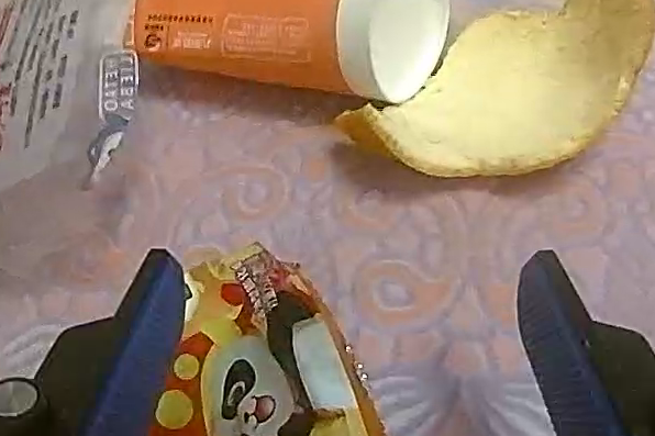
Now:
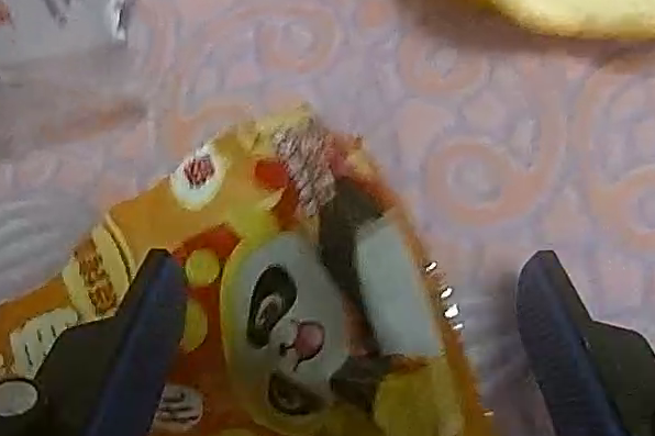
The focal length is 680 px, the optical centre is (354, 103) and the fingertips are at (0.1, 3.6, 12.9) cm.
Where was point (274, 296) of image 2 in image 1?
[240, 382]
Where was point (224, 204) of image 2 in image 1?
[200, 319]
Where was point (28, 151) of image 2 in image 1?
[46, 286]
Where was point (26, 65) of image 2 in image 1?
[38, 203]
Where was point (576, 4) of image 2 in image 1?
[469, 152]
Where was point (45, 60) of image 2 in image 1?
[55, 200]
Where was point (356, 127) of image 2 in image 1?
[300, 258]
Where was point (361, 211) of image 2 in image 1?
[297, 314]
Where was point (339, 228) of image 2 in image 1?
[281, 327]
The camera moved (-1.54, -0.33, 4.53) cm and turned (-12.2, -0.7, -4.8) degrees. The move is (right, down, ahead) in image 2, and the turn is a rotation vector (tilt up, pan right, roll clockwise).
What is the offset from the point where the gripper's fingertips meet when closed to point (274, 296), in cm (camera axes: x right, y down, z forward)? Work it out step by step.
In image 1: (240, 382)
Lens distortion: too large to triangulate
Depth by eye ≈ 11.0 cm
Right of the camera = (x - centre x) · depth / focal length = (274 - 354) · 11.0 / 680 = -1.3 cm
Down from the camera = (y - centre y) · depth / focal length = (296 - 103) · 11.0 / 680 = 3.1 cm
From the fingertips = (right, down, depth) - fingertips = (-1.3, 3.1, 11.0) - (0.1, 3.6, 12.9) = (-1.4, -0.5, -1.9) cm
Would closing now pinch that exact spot? yes
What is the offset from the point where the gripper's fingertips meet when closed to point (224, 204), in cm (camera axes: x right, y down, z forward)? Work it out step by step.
In image 1: (200, 319)
Lens distortion: too large to triangulate
Depth by eye ≈ 11.9 cm
Right of the camera = (x - centre x) · depth / focal length = (224 - 354) · 11.9 / 680 = -2.3 cm
Down from the camera = (y - centre y) · depth / focal length = (204 - 103) · 11.9 / 680 = 1.8 cm
From the fingertips = (right, down, depth) - fingertips = (-2.3, 1.8, 11.9) - (0.1, 3.6, 12.9) = (-2.4, -1.8, -1.0) cm
Would closing now pinch that exact spot? no
